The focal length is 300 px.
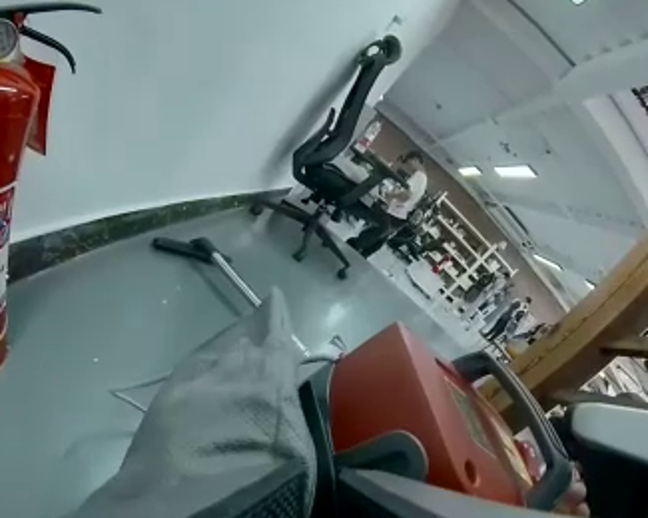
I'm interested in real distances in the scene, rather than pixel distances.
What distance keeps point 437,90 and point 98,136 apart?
5.460m

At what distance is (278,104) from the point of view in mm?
1133

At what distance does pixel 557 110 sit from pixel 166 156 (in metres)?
3.872

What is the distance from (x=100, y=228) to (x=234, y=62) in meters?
0.512

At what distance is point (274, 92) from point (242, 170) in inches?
15.09

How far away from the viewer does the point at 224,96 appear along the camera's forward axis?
77.8cm

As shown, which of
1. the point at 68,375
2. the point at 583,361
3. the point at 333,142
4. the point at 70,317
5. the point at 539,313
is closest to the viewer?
the point at 68,375

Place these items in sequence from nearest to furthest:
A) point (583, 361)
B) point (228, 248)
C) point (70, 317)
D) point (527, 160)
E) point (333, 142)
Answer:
point (70, 317), point (583, 361), point (228, 248), point (333, 142), point (527, 160)

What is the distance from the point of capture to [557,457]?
0.422 feet

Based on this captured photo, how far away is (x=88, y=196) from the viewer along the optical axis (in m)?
0.535

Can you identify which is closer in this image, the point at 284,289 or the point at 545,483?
the point at 545,483

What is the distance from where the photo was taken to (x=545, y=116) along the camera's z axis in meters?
3.044

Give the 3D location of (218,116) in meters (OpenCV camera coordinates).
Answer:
(-0.294, -0.415, 0.824)

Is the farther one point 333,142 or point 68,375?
point 333,142

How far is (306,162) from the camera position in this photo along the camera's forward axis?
4.864 feet

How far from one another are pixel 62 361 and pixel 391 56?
171.4 cm

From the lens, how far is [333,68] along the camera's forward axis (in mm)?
1342

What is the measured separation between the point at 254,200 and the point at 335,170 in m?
0.516

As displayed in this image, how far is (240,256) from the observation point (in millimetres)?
1149

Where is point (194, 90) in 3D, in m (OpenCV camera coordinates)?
(-0.290, -0.400, 0.645)

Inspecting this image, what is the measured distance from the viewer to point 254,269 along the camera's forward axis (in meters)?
1.128

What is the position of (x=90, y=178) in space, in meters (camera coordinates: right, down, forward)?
(-0.452, -0.179, 0.510)
